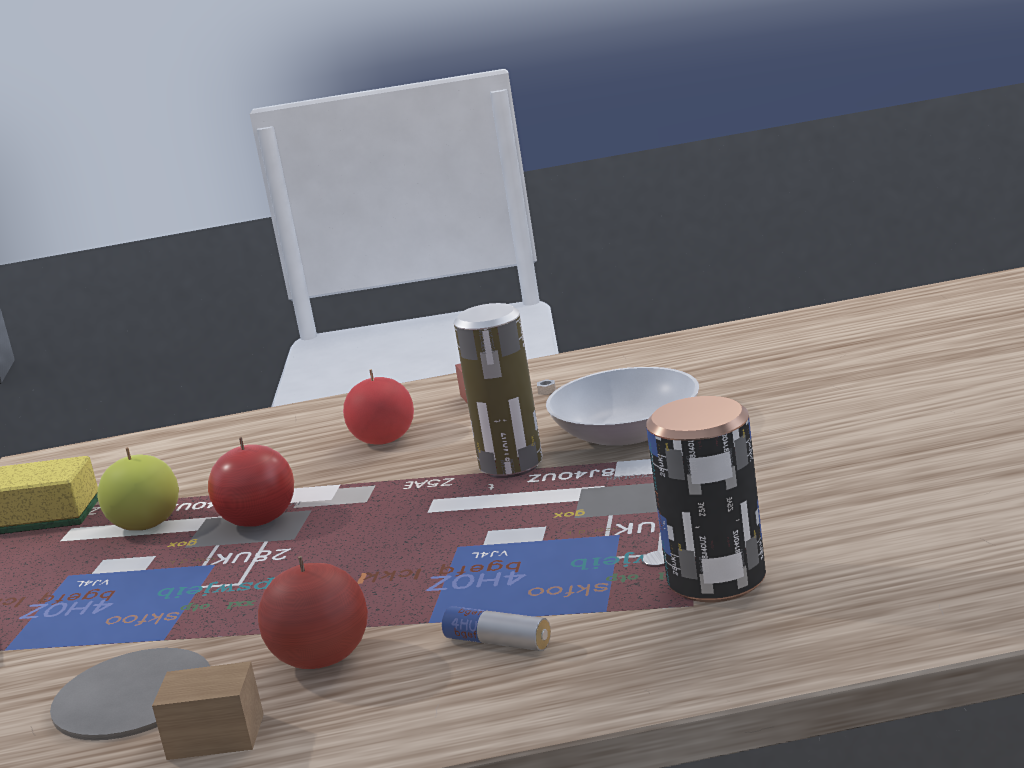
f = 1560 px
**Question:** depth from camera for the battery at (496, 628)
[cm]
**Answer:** Measured from the camera, the battery at (496, 628) is 99.3 centimetres away.

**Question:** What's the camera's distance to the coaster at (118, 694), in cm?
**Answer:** The coaster at (118, 694) lies at roughly 101.3 centimetres from the camera.

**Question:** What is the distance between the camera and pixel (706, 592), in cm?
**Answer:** Pixel (706, 592) has a depth from the camera of 100.9 centimetres.

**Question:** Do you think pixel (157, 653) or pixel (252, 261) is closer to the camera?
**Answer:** Pixel (157, 653) and pixel (252, 261) differ in depth, and the closer of them is pixel (157, 653).

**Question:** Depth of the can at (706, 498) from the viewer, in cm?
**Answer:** The distance from the camera to the can at (706, 498) is 98.4 centimetres.

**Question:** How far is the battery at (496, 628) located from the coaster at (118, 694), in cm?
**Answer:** Measured in 3D, the distance from the battery at (496, 628) to the coaster at (118, 694) is 25.1 centimetres.

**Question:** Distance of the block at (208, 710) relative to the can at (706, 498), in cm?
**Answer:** Measured point to point, the can at (706, 498) and the block at (208, 710) are 33.2 centimetres apart.

